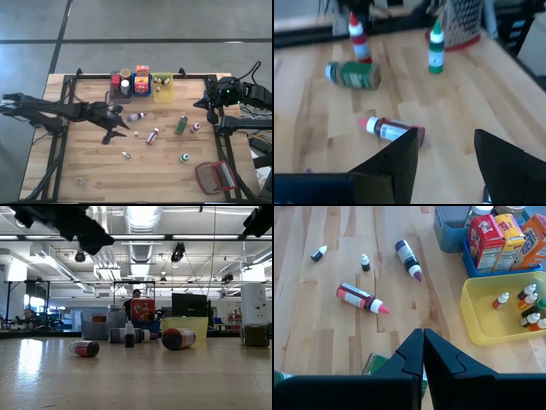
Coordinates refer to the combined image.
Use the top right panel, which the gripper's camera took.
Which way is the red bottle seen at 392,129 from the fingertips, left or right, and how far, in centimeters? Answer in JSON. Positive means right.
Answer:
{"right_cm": -7.5}
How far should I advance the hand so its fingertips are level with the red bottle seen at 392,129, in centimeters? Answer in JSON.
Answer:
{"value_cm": 18.4}
